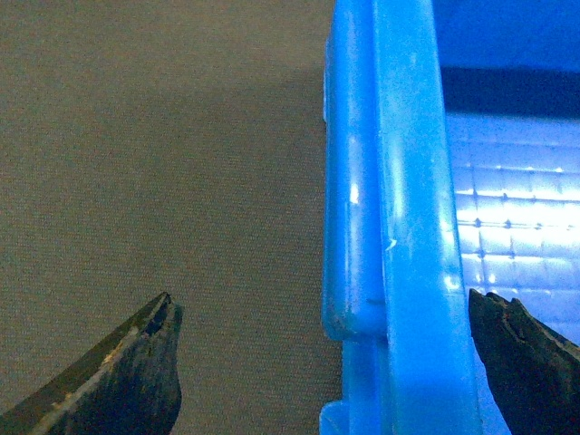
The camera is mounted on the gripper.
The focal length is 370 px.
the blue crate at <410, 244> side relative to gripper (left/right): right
